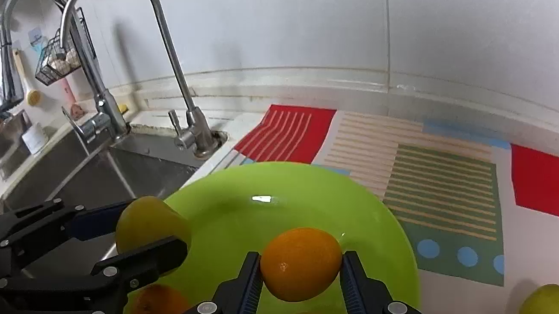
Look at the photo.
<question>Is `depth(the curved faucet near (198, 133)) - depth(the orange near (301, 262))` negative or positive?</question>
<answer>Positive.</answer>
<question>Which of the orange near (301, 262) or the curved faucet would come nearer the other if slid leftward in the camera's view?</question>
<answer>The orange.</answer>
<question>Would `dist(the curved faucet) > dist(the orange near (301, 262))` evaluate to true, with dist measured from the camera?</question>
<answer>Yes.</answer>
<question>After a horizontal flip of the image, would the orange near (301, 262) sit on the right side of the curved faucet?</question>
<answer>No.</answer>
